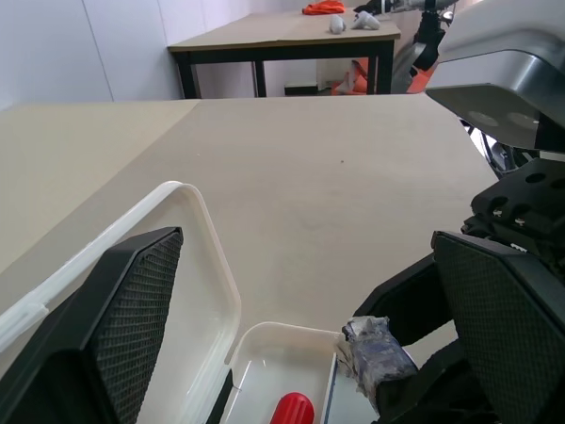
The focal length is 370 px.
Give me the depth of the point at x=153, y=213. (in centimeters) 14.5 cm
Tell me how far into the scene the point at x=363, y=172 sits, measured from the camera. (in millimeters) 373 mm
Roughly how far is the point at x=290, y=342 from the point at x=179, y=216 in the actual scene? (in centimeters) 9.2 cm
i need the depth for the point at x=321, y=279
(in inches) 9.6 in
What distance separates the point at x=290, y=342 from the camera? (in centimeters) 19.8 cm
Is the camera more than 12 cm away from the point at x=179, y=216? yes
